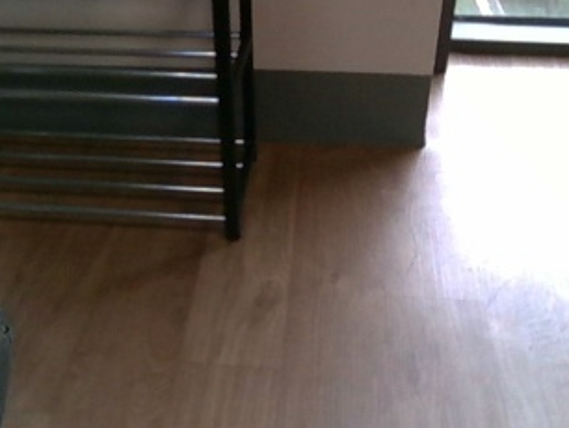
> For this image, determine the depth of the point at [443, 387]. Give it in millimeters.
732 millimeters.
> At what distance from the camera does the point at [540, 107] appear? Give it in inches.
47.2 inches.
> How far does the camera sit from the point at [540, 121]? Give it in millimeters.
1158 millimeters.
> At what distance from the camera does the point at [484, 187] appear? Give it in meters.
1.012 meters.
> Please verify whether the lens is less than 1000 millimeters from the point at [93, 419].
Yep.
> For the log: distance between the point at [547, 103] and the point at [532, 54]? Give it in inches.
7.5 inches.
